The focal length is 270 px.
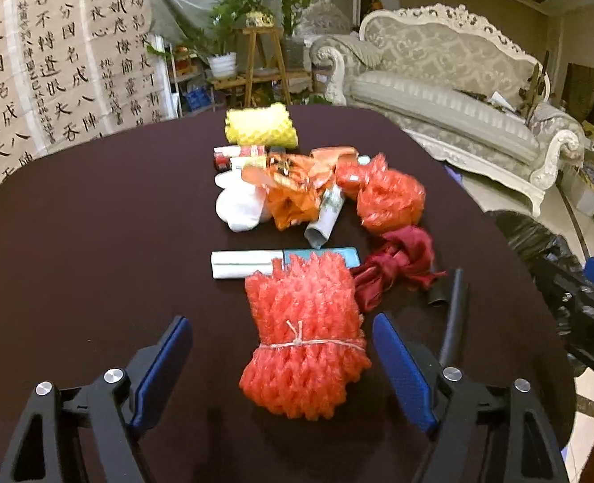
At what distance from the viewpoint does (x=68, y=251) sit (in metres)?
0.181

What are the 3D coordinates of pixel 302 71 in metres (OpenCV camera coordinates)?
(0.041, -0.964, 1.339)

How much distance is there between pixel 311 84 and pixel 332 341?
10.051ft

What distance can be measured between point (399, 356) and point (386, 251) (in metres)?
0.081

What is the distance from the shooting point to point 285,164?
189mm

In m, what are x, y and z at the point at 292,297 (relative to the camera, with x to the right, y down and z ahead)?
(-0.002, 0.022, 0.107)

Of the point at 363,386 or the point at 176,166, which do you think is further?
the point at 176,166

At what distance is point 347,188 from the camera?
0.637 ft

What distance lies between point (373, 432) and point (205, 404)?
3.30 inches

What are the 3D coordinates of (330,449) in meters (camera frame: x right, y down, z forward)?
(0.017, 0.095, 0.099)

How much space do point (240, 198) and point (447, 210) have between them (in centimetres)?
18.5

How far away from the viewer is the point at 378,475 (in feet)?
0.288

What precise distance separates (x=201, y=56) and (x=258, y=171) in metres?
1.432

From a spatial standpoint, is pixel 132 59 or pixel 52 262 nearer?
pixel 52 262

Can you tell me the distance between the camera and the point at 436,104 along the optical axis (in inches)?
50.53

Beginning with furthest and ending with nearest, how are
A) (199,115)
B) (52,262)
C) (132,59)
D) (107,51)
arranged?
(132,59), (107,51), (199,115), (52,262)

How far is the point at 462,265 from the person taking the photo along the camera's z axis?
18.0 centimetres

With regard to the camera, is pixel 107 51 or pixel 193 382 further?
pixel 107 51

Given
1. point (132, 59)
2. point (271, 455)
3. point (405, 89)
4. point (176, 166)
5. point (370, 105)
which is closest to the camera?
point (271, 455)

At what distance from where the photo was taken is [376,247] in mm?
190

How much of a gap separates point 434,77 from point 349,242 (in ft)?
7.036

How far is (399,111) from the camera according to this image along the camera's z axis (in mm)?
1457

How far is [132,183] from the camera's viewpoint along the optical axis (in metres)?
0.252
